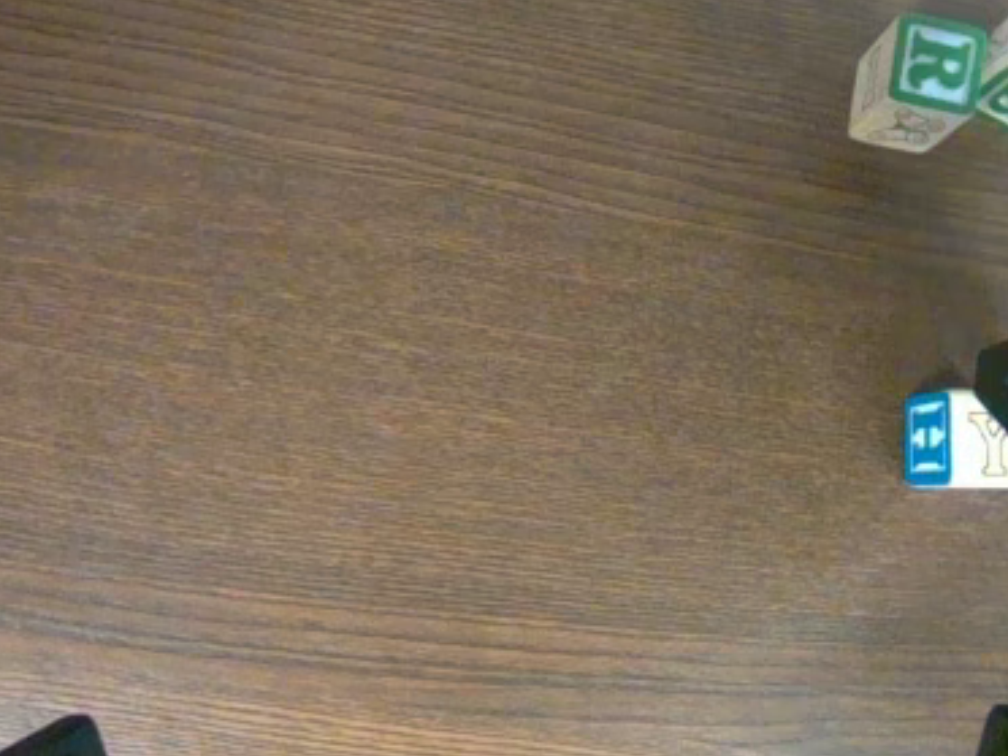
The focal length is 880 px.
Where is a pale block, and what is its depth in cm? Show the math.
Position in the image: (960, 448)
Edge pixels: (971, 390), (974, 485)
Span in the image = sqrt((974 - 971)**2 + (485 - 390)**2) = 95 px
Real span ~ 2.9 cm
Distance from the camera = focal length * real span / span in the image = 880 * 2.9 / 95 = 26.9 cm
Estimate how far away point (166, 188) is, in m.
0.29
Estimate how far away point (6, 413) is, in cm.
28.1
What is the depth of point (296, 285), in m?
0.29
